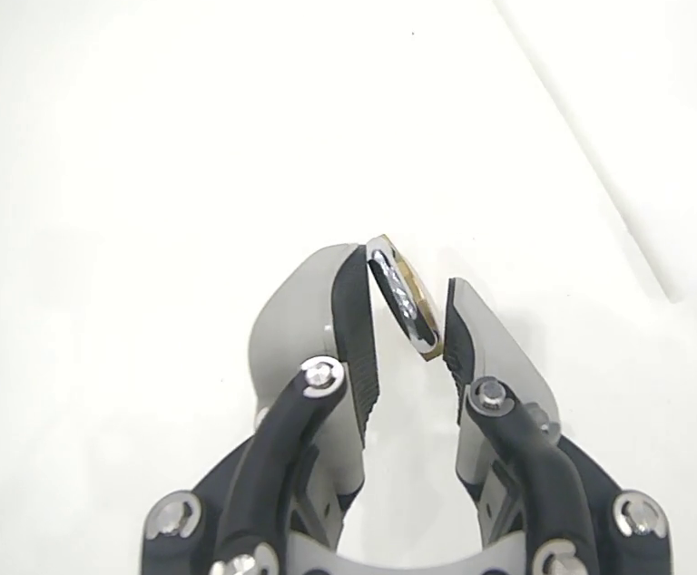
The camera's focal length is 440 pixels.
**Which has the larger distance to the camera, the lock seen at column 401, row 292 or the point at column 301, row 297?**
the lock seen at column 401, row 292

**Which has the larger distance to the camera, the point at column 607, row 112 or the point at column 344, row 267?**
the point at column 607, row 112

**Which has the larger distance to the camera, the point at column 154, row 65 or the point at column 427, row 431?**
the point at column 154, row 65

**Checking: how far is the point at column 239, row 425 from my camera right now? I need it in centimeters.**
18.4 centimeters

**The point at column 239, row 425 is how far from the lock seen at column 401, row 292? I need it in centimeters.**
10.3 centimeters

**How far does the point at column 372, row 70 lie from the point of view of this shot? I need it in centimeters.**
18.1 centimeters

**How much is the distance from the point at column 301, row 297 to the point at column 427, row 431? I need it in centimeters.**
9.8 centimeters

